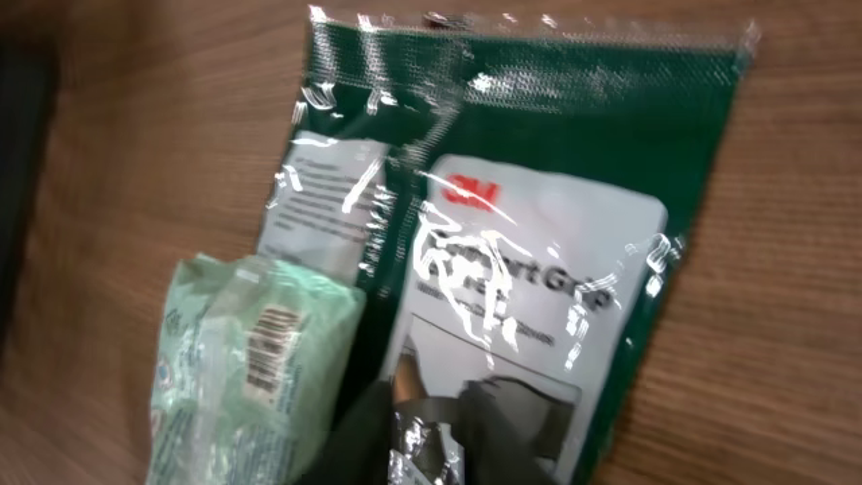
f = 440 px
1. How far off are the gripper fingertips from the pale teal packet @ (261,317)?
About 65 mm
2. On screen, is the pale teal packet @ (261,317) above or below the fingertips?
Above
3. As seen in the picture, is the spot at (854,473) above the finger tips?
No
